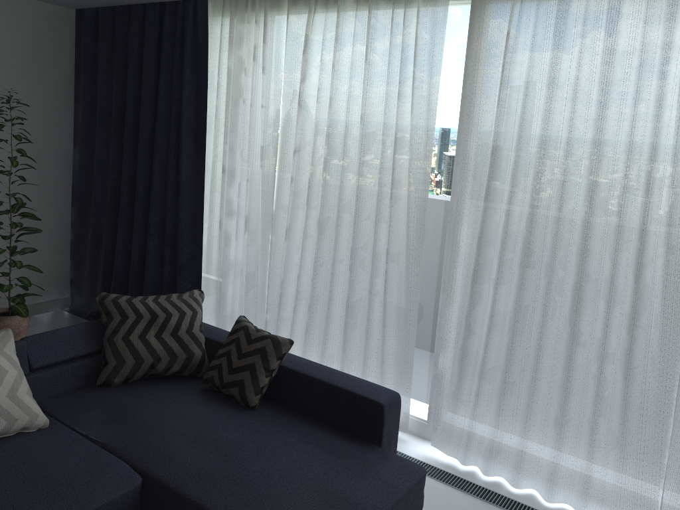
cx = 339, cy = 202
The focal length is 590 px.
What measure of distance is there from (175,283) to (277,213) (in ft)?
3.79

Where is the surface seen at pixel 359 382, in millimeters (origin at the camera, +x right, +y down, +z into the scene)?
(97, 888, 2903)

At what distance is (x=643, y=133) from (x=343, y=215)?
1.69 metres

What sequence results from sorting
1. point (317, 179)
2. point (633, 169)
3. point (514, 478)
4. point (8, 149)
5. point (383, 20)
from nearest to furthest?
point (633, 169) → point (514, 478) → point (383, 20) → point (317, 179) → point (8, 149)

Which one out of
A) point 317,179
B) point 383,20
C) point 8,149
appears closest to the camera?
point 383,20

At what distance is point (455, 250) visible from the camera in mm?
3103

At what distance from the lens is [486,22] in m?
2.96

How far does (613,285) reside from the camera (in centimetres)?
267

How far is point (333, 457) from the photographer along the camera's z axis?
2.56 m

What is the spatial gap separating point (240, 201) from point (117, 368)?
4.60 ft

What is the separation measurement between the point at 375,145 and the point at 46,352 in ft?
6.75

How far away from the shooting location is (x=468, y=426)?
3.11 m

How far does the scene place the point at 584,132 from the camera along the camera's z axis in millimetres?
2760

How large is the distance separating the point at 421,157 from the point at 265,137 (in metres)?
1.14

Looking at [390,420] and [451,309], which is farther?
[451,309]

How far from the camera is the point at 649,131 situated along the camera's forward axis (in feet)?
8.42

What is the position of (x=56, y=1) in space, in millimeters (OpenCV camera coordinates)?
(-2206, -1565, 4568)

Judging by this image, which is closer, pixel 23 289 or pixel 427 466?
pixel 427 466

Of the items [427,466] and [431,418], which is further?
[431,418]

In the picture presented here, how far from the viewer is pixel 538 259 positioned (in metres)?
2.88

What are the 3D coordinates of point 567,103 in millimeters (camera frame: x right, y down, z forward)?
(1078, -471, 2781)

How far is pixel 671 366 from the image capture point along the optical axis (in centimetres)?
256

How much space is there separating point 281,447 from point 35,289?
10.7ft
